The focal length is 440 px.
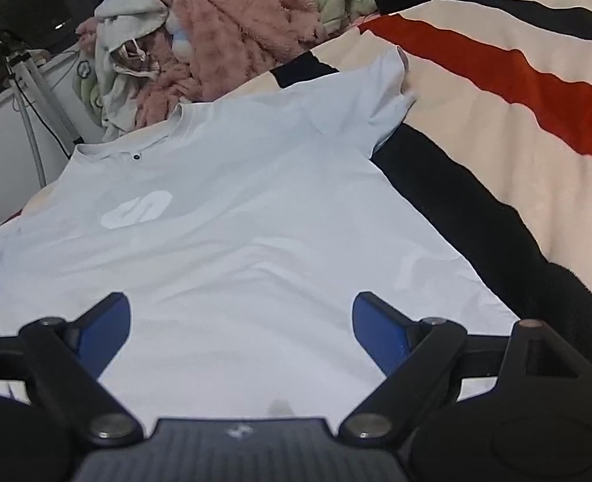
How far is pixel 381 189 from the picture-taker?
16.61 inches

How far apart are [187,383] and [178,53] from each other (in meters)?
1.12

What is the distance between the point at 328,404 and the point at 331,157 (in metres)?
0.30

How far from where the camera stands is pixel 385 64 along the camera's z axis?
54.9 centimetres

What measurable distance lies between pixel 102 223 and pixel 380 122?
385mm

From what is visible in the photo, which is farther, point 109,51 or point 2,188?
point 2,188

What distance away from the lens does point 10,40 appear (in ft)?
3.83

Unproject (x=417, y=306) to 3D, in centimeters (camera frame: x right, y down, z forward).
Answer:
(8.8, 4.8, 30.8)

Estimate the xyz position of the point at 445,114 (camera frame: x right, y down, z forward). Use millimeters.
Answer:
(181, -146, 487)

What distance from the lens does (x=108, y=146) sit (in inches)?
26.90

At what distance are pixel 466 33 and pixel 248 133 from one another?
0.38 metres

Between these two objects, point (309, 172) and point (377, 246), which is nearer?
point (377, 246)

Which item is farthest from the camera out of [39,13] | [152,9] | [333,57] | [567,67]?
[39,13]

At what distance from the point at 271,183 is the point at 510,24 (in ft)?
1.53

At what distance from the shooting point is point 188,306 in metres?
0.37

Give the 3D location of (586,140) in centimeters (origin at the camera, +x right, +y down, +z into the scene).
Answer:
(28.4, -8.6, 34.8)

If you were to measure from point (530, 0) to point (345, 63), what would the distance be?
37.8 cm

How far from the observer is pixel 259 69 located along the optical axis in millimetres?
1129

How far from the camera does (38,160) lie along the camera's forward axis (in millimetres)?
1406

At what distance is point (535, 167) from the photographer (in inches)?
14.24

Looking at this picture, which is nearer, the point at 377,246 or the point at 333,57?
the point at 377,246

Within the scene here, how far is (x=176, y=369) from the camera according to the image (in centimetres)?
32.5

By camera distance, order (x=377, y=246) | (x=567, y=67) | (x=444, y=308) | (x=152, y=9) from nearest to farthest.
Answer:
(x=444, y=308), (x=377, y=246), (x=567, y=67), (x=152, y=9)
